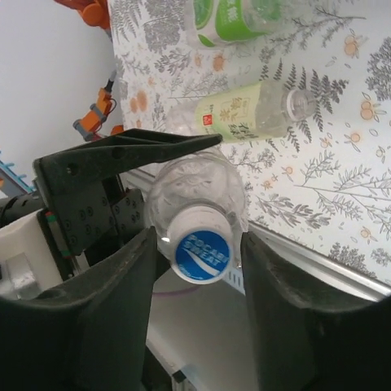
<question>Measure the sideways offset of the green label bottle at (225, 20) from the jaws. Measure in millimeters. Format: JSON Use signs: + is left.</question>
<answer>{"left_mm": -24}</answer>
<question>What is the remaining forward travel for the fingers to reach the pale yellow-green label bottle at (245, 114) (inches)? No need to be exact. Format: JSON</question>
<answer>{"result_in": 8}</answer>
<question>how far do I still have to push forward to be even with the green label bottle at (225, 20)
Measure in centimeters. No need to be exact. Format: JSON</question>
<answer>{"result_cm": 26}</answer>
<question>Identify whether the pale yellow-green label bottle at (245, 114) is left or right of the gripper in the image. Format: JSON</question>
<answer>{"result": "right"}</answer>
